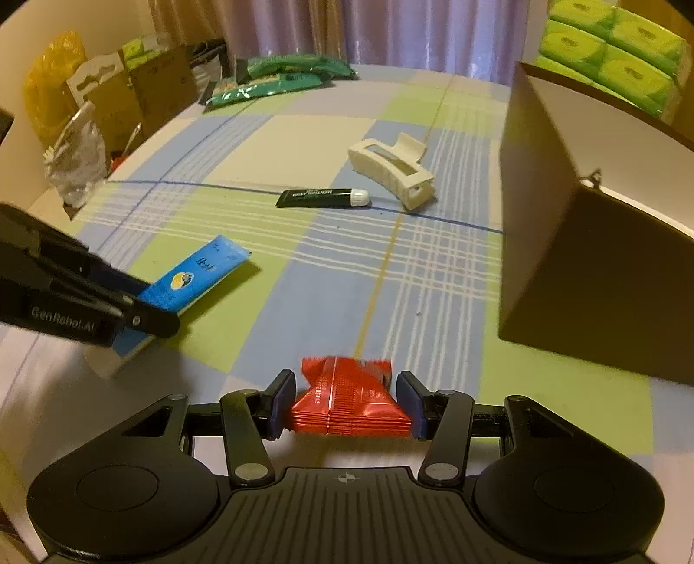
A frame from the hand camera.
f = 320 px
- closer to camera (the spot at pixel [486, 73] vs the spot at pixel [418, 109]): The spot at pixel [418, 109].
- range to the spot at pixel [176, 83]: 93.9 centimeters.
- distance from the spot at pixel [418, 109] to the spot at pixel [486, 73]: 108.4 centimeters.
